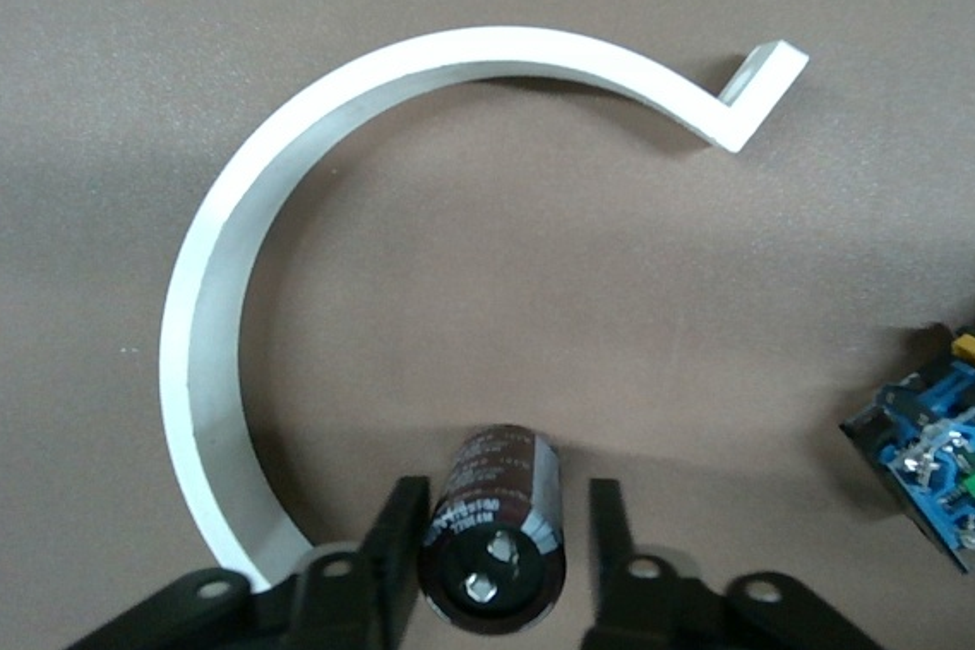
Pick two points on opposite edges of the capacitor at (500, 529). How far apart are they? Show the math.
True size ~ 2.7 cm
Edges: (427, 529), (561, 529)
Size in pixels = 561 - 427 = 134 px
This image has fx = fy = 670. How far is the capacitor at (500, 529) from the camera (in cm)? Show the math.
Depth = focal length * true size / size in pixels = 670 * 2.7 / 134 = 13.5 cm
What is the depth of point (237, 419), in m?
0.17
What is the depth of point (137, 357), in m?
0.17
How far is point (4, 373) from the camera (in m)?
0.17
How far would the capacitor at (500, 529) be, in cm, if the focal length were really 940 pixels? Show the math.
Depth = focal length * true size / size in pixels = 940 * 2.7 / 134 = 18.9 cm
